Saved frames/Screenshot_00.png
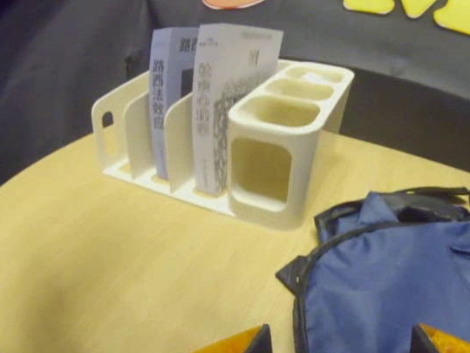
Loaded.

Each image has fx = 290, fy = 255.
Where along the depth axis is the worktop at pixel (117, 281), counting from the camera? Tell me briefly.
32.0 centimeters from the camera.
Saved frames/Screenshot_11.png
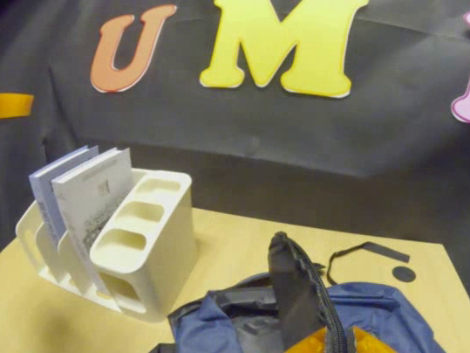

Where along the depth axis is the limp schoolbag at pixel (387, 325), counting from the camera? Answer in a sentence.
The camera is 33.4 centimeters from the limp schoolbag at pixel (387, 325).
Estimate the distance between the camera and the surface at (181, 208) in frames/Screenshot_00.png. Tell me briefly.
I'd estimate 43.6 centimeters.
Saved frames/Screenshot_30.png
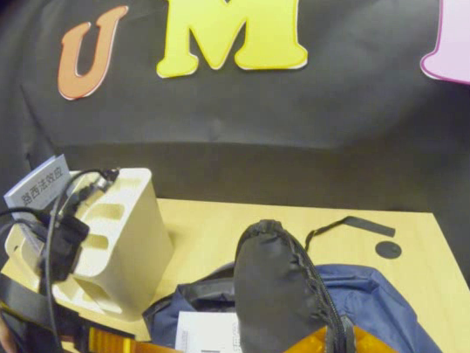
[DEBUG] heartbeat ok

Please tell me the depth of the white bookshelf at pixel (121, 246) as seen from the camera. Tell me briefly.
42.8 centimeters, roughly.
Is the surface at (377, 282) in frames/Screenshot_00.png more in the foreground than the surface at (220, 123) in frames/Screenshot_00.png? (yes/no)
yes
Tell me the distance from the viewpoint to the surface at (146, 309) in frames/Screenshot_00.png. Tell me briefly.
28.1 centimeters from the camera.
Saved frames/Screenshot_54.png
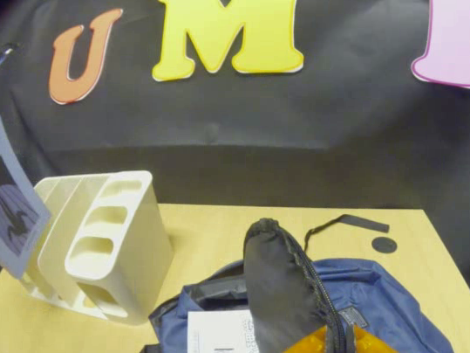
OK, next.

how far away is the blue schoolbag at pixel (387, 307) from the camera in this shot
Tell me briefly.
About 33.3 centimeters from the camera.
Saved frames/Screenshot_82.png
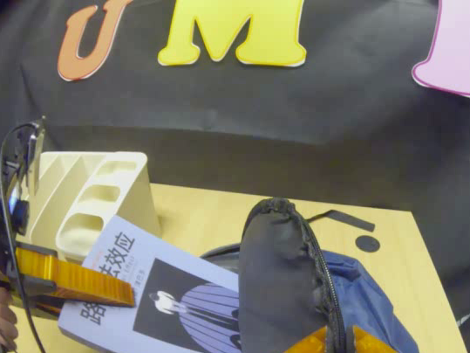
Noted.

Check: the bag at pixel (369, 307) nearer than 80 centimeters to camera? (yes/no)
yes
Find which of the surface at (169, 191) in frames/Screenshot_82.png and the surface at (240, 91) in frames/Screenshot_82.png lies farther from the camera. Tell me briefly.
The surface at (169, 191) in frames/Screenshot_82.png is further away.
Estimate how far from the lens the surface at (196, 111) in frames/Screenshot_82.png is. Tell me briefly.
Its depth is about 67.3 centimeters.
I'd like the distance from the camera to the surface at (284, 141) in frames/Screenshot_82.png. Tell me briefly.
The depth is 62.7 centimeters.
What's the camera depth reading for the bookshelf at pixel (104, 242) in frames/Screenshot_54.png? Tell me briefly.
It's about 44.2 centimeters away.
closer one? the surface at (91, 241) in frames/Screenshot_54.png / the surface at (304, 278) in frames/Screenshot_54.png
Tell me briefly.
The nearer one is the surface at (304, 278) in frames/Screenshot_54.png.
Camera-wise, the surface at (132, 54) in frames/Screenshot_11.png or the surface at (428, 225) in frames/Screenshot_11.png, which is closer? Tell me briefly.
Going with the surface at (428, 225) in frames/Screenshot_11.png.
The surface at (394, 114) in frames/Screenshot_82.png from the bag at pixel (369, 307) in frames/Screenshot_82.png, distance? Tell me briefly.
Best guess: 42.7 centimeters.
